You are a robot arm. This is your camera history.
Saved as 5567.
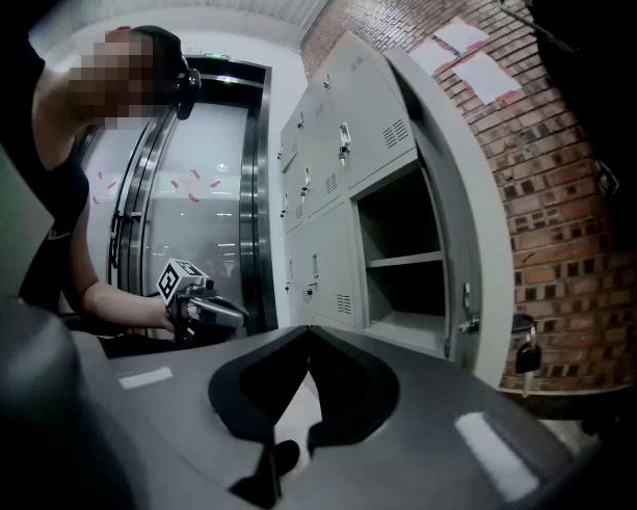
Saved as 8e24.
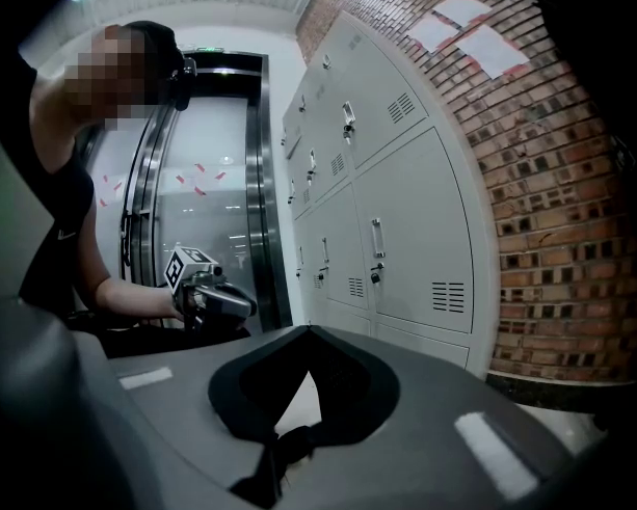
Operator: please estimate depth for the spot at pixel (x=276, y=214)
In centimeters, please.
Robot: About 95.3 cm from the camera.
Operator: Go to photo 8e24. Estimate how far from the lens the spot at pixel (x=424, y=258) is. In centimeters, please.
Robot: The depth is 30.5 cm.
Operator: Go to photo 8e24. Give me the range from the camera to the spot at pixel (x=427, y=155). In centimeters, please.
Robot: Close to 25.9 cm.
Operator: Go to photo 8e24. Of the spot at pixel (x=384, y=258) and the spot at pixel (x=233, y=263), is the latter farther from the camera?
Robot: Yes
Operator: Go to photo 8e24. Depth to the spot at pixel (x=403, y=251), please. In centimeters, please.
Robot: That's 35.0 cm.
